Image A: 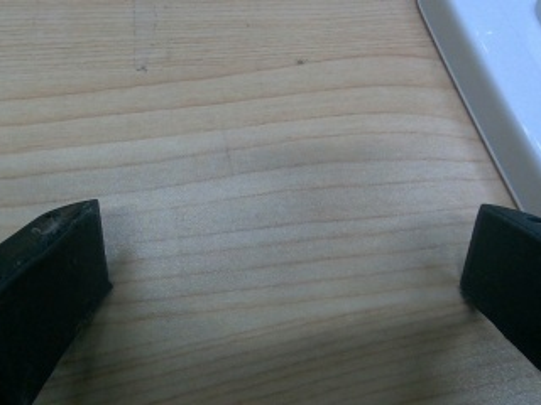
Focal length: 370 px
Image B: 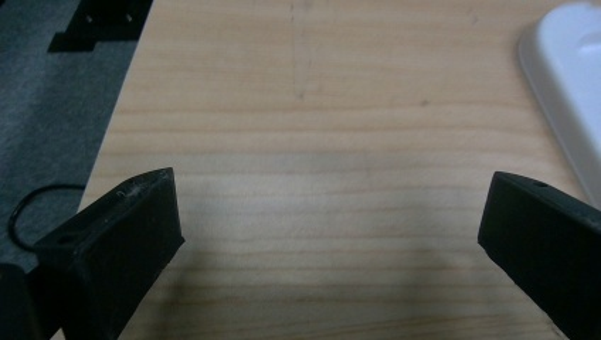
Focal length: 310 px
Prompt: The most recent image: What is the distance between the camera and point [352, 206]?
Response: approximately 11.2 centimetres

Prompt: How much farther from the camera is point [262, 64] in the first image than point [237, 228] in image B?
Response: 2.0 centimetres

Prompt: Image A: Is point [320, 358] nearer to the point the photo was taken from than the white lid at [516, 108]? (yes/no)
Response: yes

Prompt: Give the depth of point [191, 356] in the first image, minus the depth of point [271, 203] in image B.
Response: -2.5 centimetres

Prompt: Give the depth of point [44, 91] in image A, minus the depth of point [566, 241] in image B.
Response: 5.6 centimetres

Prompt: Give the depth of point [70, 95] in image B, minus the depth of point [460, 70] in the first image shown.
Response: 89.8 centimetres

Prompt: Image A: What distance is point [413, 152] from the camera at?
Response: approximately 11.6 centimetres

